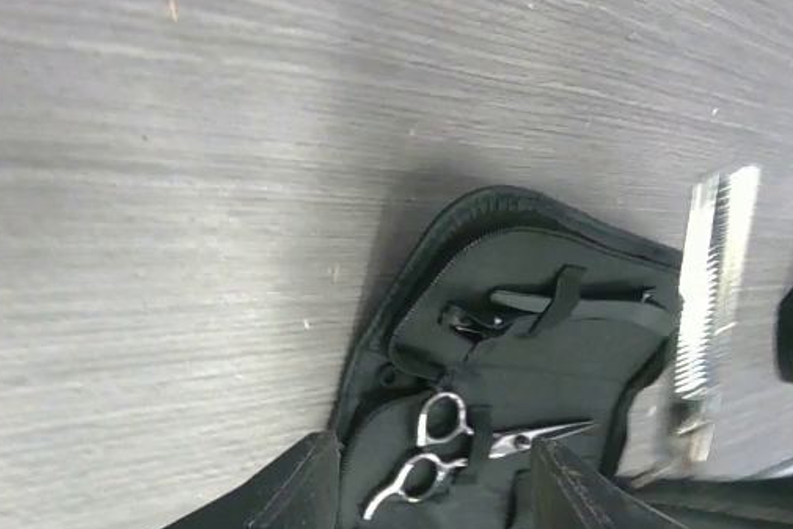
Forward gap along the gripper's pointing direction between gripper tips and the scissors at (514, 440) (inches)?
4.7
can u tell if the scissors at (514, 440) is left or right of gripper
right
